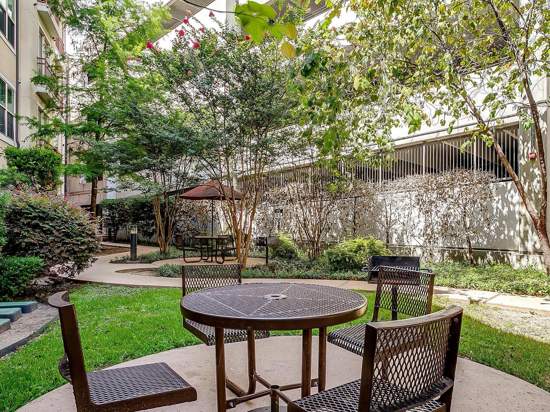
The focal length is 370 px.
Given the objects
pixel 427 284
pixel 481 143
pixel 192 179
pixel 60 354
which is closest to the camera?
pixel 427 284

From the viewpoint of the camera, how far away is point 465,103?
22.8ft

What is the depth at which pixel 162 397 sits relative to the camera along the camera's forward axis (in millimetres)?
1923

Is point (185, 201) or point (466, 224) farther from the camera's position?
point (185, 201)

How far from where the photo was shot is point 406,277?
313 centimetres

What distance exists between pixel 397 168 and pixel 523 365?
27.3 ft

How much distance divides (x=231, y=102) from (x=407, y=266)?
5877 mm

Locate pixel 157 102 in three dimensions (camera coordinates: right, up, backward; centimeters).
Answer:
(-412, 363, -1395)

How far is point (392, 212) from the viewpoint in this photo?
34.2 feet

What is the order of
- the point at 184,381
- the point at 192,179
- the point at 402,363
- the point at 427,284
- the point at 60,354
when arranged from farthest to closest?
the point at 192,179, the point at 60,354, the point at 427,284, the point at 184,381, the point at 402,363

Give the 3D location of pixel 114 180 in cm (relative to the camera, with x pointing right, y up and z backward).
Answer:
(-566, 85, -1400)

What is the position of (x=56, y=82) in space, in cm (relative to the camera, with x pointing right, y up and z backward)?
(-816, 463, -1523)

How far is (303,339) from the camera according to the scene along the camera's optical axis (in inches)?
84.9

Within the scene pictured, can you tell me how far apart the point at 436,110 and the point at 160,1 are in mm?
14806

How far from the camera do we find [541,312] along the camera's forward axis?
5229 mm

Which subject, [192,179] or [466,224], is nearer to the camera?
[466,224]

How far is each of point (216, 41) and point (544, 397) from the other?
346 inches

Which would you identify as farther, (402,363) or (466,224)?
(466,224)

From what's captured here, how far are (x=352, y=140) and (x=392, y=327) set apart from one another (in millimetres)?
4146

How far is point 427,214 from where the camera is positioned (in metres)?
9.37

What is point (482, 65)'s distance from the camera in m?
6.42

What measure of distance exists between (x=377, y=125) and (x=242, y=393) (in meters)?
5.69

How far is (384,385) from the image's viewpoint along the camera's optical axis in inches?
61.3
